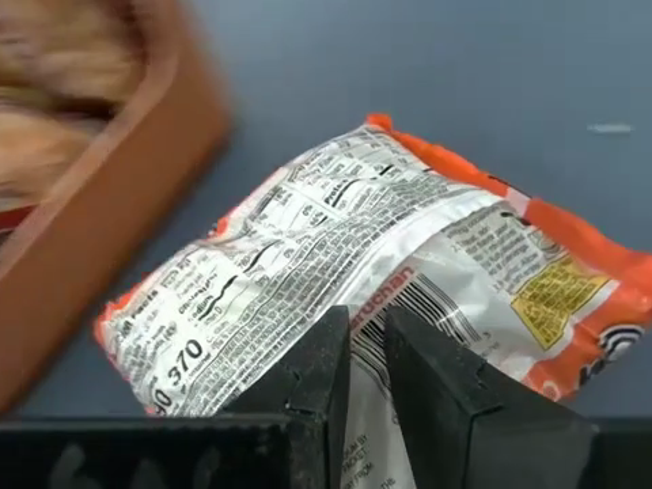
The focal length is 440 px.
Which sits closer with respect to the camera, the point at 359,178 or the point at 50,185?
the point at 359,178

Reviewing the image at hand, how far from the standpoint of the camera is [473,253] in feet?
0.335

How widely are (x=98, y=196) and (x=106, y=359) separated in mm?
61

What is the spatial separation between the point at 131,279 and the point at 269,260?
0.297 feet

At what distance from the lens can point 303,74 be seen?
0.198m

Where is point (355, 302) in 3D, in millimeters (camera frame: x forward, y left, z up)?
(102, -7, -13)

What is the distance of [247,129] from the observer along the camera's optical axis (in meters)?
0.194

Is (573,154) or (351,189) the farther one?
(573,154)

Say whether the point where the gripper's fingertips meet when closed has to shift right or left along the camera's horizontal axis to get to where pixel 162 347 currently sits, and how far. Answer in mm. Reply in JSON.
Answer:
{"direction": "left", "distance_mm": 53}

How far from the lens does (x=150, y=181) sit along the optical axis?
175 millimetres

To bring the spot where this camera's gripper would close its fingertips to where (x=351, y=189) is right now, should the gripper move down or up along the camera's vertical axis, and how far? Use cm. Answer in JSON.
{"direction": "up", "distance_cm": 3.5}

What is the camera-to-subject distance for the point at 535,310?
0.097m

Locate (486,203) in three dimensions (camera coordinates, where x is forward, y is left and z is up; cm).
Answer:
(10.7, -3.9, 1.0)

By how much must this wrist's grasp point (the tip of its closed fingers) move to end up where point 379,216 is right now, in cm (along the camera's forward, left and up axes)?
(0.2, -0.2, 2.7)

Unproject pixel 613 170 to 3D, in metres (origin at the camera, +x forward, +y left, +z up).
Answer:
(0.142, -0.094, 0.024)

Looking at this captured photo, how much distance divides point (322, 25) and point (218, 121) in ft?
0.225

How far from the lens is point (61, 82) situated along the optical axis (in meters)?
0.167

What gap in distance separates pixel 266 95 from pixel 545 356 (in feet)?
0.514

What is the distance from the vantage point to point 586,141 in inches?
5.86

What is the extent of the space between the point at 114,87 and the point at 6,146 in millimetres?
42

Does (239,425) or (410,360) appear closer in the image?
(239,425)

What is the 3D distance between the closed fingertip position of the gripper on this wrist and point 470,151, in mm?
84

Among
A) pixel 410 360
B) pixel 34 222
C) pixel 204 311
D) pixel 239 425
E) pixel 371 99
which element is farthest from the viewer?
pixel 371 99

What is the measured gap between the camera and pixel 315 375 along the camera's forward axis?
69 mm

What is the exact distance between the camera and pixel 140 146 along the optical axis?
6.36 inches

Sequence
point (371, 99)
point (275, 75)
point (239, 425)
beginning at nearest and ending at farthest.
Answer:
point (239, 425), point (371, 99), point (275, 75)

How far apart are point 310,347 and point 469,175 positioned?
0.071 metres
